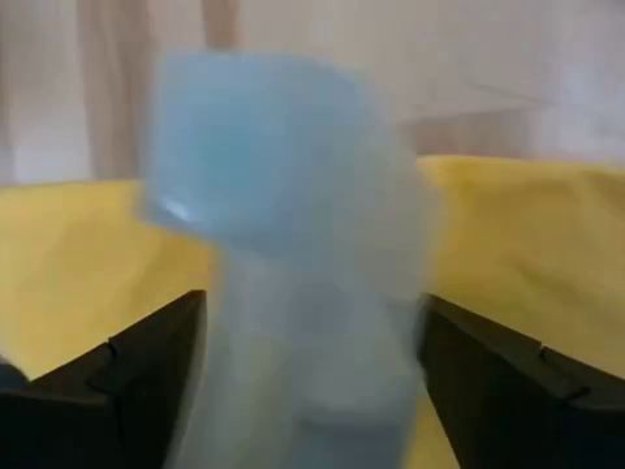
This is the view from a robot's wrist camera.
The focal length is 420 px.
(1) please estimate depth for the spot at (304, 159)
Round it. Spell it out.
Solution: Eleven centimetres.
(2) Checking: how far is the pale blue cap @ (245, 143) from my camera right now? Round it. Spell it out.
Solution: Eleven centimetres.
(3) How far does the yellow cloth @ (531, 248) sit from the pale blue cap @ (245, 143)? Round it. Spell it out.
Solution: Seven centimetres.
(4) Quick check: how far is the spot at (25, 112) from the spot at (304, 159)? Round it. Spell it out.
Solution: Ten centimetres.
